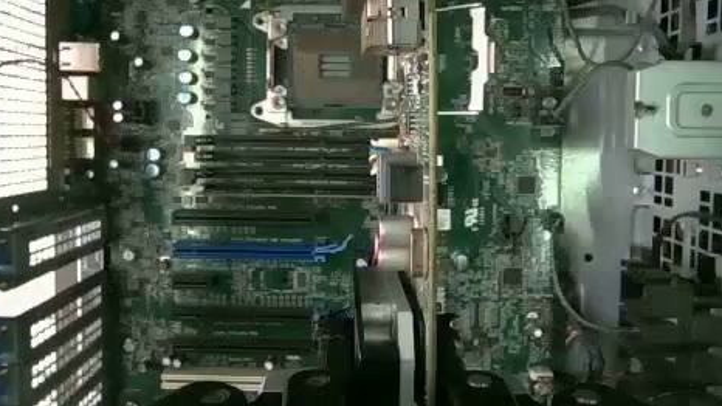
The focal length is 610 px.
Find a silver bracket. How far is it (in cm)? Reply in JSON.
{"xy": [697, 109], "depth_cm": 30.1}
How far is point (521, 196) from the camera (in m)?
0.382
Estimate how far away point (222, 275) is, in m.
0.385
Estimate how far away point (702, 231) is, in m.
0.334
